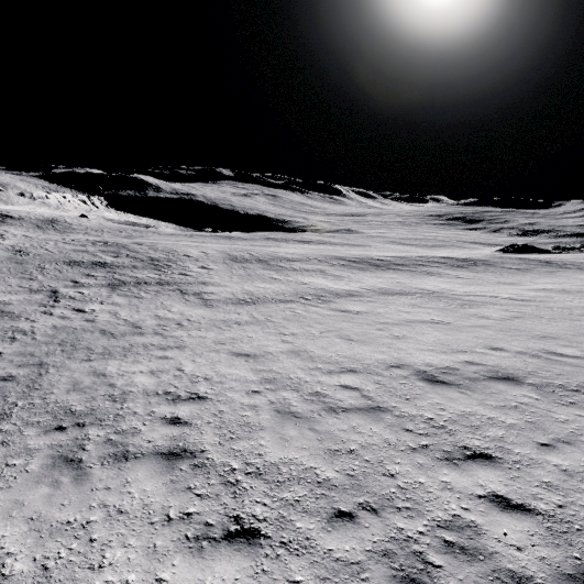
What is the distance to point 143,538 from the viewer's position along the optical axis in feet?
14.5

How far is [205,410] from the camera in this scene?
7.68 metres

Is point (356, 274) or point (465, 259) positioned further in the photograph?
point (465, 259)

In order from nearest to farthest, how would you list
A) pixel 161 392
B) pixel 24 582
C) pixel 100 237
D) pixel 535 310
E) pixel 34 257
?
1. pixel 24 582
2. pixel 161 392
3. pixel 535 310
4. pixel 34 257
5. pixel 100 237

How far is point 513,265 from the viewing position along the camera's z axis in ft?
128

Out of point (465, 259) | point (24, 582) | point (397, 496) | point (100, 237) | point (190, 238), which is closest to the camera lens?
point (24, 582)

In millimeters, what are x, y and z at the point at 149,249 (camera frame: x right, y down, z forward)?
(-14562, -4313, 35509)

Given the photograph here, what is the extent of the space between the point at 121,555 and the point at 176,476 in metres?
1.42

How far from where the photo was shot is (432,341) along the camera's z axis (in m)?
12.5

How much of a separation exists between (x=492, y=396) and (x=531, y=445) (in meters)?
1.96

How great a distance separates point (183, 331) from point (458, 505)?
11.3 metres

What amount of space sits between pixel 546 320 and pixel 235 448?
15.2 meters

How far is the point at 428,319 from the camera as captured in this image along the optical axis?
624 inches

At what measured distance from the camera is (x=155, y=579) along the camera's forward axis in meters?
3.90

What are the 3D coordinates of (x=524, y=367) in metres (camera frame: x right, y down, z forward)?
(6.47, 2.13, 9.95)

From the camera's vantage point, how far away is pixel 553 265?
130 feet

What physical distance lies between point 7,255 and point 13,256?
2.08 ft

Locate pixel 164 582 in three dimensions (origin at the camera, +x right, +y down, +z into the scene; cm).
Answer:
(-142, 323, 387)

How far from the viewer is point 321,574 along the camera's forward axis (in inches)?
156

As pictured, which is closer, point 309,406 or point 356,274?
point 309,406

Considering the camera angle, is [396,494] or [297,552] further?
[396,494]

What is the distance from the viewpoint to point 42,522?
4.69 m

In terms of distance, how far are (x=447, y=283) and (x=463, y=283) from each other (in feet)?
4.78
